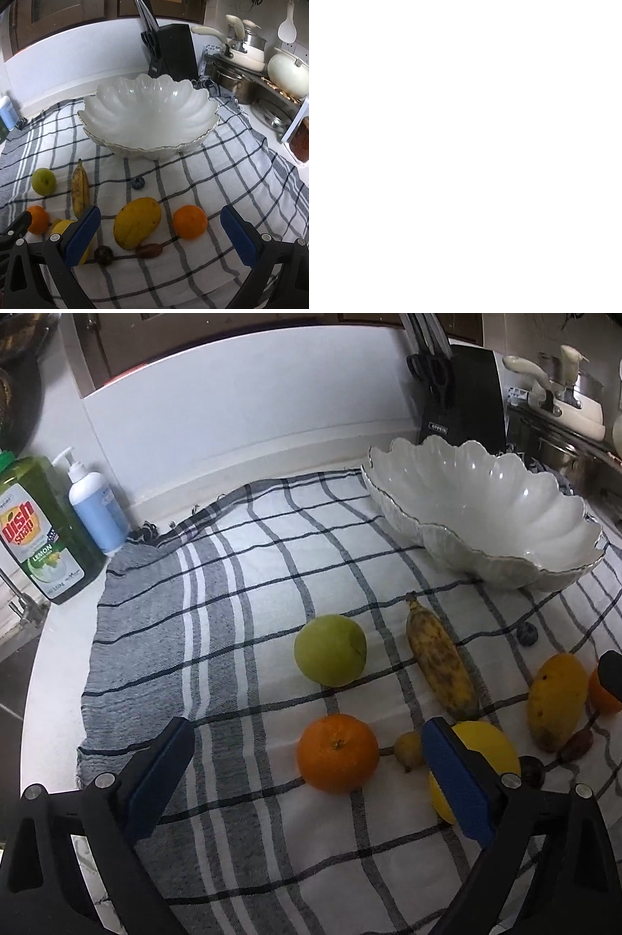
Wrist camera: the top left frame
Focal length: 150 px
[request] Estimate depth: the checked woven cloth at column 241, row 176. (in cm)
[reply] roughly 24.3cm
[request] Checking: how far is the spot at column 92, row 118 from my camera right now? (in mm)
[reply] roughly 275mm
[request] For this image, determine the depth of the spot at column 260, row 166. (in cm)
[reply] roughly 25.2cm
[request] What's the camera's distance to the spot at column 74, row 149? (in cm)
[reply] roughly 27.8cm
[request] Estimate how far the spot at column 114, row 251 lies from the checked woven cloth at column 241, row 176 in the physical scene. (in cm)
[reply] roughly 25.2cm
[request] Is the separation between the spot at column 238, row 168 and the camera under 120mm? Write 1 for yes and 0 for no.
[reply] 0
